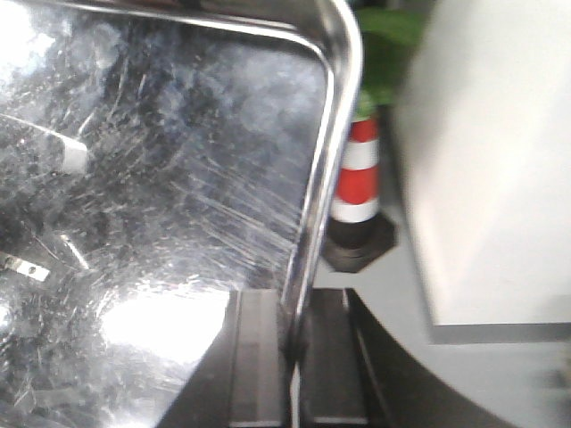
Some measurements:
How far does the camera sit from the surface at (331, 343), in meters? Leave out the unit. 0.095
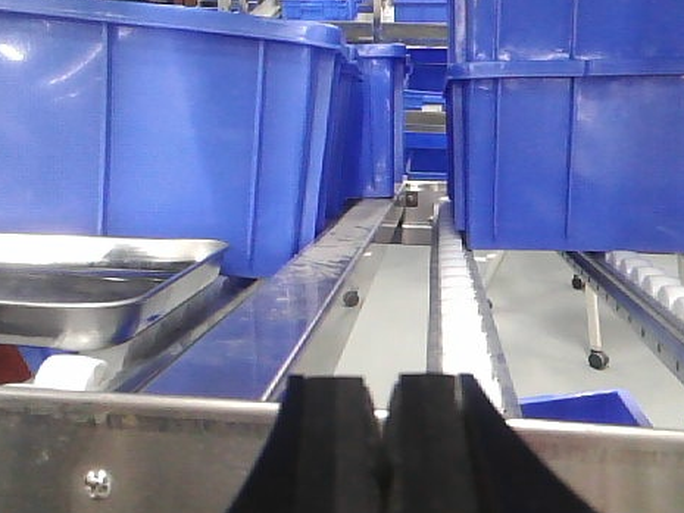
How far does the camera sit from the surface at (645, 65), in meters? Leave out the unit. 0.595
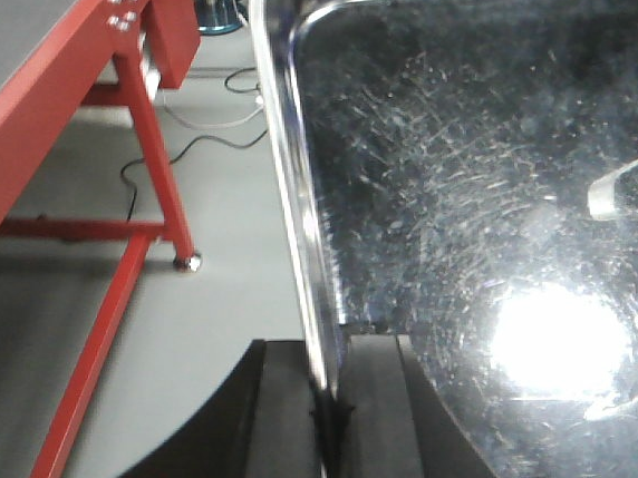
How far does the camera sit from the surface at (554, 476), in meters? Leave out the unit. 0.164
